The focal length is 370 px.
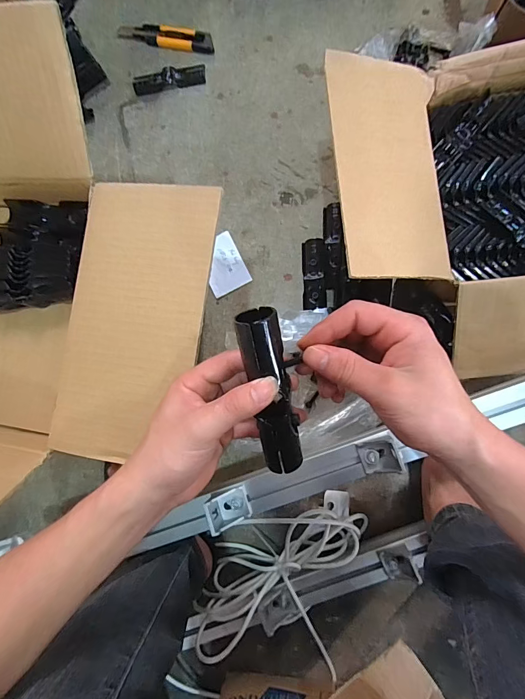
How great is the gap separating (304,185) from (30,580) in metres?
0.601

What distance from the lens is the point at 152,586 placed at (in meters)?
0.388

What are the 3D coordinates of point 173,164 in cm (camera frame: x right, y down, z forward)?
(-15.6, -32.6, 65.4)

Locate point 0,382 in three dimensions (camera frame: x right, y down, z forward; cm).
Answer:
(-31.4, 3.9, 44.6)

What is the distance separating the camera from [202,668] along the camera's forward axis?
592 mm

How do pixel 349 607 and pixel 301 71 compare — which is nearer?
pixel 349 607

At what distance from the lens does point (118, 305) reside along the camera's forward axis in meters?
0.348

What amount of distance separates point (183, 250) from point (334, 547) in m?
0.460

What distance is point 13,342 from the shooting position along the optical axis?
44.4 centimetres

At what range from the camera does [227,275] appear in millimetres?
624

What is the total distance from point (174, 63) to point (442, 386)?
73.3 centimetres

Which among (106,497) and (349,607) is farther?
(349,607)

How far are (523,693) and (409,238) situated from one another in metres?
0.382

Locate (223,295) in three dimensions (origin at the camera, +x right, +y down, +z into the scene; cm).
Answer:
(-6.5, -9.0, 62.3)

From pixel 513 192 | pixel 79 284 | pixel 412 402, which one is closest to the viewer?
pixel 412 402

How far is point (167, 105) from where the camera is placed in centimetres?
66.6

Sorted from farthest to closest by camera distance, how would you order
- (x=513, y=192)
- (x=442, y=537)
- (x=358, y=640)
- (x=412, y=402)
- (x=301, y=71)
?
(x=301, y=71) → (x=358, y=640) → (x=513, y=192) → (x=442, y=537) → (x=412, y=402)

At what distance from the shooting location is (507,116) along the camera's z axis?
0.491 meters

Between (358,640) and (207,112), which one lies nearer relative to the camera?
(358,640)

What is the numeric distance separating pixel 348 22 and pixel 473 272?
484mm

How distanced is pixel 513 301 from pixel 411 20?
0.501 m

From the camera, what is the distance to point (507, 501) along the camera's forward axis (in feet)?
0.794

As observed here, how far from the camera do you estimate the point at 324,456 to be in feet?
1.419
